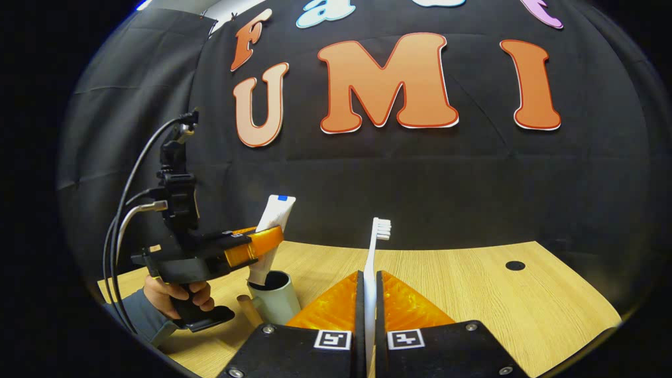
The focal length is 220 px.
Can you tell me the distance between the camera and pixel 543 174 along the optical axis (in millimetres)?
335

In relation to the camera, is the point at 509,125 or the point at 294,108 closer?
the point at 509,125

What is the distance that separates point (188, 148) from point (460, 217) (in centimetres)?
112.5

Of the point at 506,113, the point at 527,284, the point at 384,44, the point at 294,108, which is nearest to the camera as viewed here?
the point at 527,284

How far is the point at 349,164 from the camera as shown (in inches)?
22.70

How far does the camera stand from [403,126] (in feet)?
1.592

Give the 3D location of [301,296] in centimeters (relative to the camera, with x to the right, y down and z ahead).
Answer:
(-8.0, 25.3, 39.0)

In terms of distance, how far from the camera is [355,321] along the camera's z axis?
3.13 inches

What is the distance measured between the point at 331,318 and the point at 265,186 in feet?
2.296

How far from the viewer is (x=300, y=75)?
22.78 inches

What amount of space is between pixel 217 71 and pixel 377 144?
907mm

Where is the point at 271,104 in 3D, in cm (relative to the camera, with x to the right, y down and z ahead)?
(-23.2, -32.3, 65.3)

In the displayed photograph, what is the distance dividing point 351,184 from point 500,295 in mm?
484

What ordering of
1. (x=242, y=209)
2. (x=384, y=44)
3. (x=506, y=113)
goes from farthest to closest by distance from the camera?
(x=242, y=209) > (x=384, y=44) > (x=506, y=113)

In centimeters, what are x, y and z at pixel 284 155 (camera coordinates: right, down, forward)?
(-17.0, -12.2, 67.2)

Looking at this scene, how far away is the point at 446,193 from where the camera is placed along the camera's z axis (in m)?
0.476

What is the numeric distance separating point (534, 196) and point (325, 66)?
720mm

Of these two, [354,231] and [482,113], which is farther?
[354,231]

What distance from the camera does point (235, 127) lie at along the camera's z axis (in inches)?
30.33

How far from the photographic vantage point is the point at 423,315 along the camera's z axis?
0.077 metres

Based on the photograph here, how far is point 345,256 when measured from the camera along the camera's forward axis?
558 mm

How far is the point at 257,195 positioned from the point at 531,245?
903 millimetres
